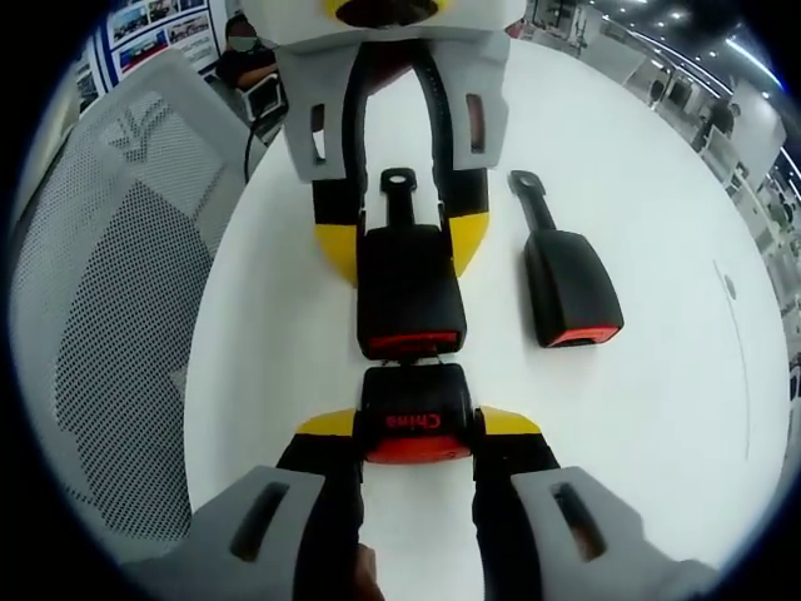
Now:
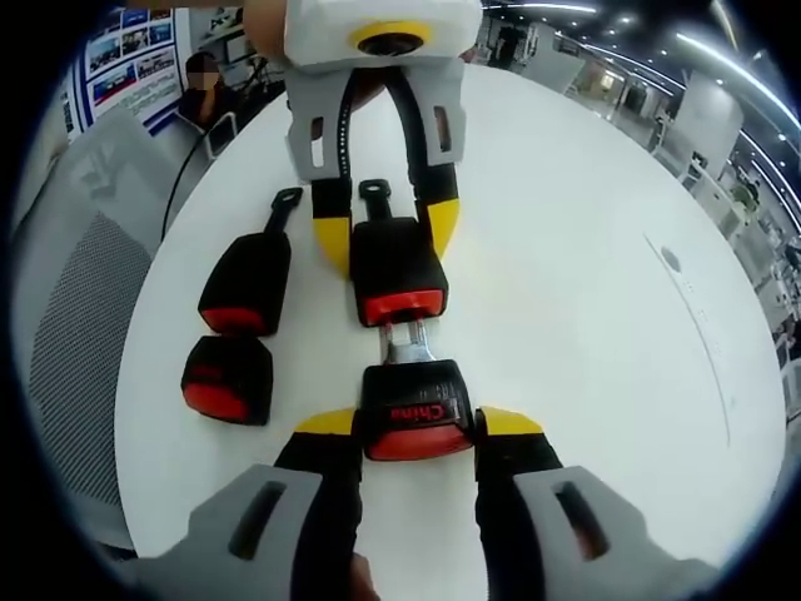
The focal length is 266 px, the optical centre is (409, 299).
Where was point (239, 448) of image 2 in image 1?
[409, 492]
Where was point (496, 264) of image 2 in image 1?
[630, 288]
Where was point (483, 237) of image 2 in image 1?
[619, 257]
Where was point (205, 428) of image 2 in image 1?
hidden
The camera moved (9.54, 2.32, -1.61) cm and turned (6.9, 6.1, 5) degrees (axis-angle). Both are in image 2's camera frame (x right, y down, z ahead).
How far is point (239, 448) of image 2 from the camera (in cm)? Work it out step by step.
Match in image 1: (409, 492)
Lens distortion: too large to triangulate
Estimated depth ~ 11.1 cm
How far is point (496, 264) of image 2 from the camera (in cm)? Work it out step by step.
Match in image 1: (630, 288)
Lens distortion: too large to triangulate
Estimated depth ~ 19.7 cm
